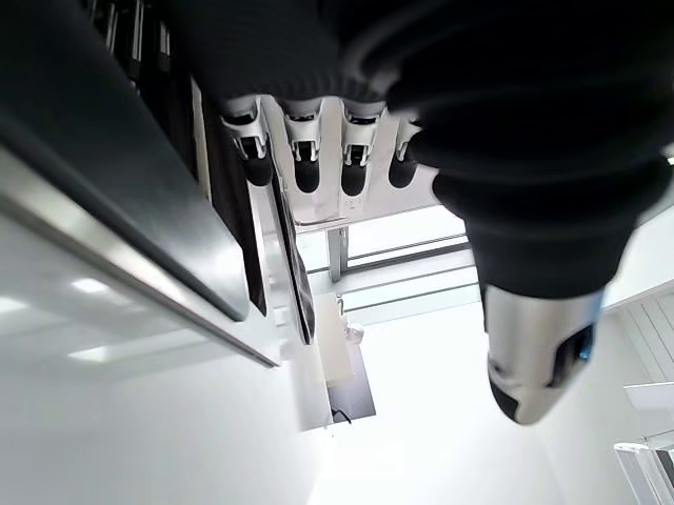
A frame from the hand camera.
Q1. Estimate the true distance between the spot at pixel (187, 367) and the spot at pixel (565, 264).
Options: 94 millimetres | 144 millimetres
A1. 94 millimetres

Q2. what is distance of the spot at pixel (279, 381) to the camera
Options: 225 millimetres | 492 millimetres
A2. 225 millimetres

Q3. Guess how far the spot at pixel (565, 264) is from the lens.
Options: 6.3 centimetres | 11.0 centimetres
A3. 6.3 centimetres

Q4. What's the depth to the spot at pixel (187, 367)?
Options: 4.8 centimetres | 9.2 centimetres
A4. 9.2 centimetres

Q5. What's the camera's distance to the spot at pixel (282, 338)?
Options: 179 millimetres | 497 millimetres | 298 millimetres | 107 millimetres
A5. 298 millimetres

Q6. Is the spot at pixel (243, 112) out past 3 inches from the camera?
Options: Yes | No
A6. Yes

